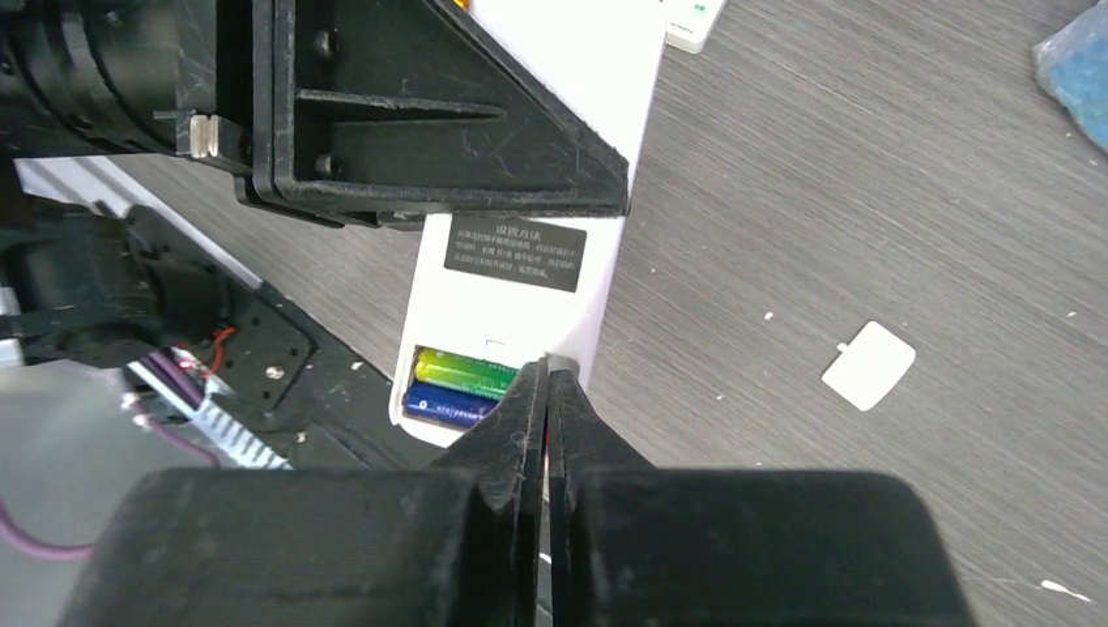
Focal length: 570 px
Q: Which is farther out, the white battery cover or the blue battery at 442,408?
A: The white battery cover
Q: I need the width of the white battery cover. (Unit: millimeters)
A: 41 mm
Q: Depth reading at the green battery at 465,371? (Unit: millimeters)
A: 155 mm
Q: Tell me how far it is between the green battery at 465,371 and the white battery cover at 869,366. (Unit: millimeters)
A: 298 mm
